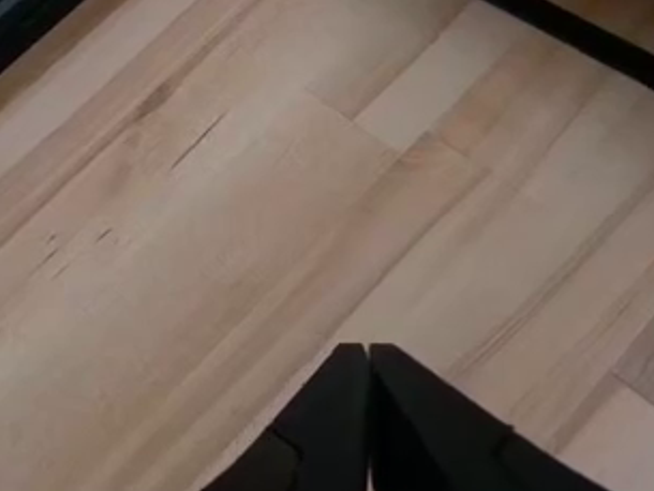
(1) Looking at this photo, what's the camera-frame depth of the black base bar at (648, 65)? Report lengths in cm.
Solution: Approximately 24 centimeters
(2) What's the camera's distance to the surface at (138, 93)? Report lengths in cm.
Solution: Approximately 27 centimeters
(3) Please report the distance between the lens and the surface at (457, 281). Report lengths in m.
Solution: Approximately 0.22 meters
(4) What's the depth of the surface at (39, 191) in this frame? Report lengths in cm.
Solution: Approximately 26 centimeters
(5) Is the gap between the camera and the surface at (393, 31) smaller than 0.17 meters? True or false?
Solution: False
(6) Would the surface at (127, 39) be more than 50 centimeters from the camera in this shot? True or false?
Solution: False
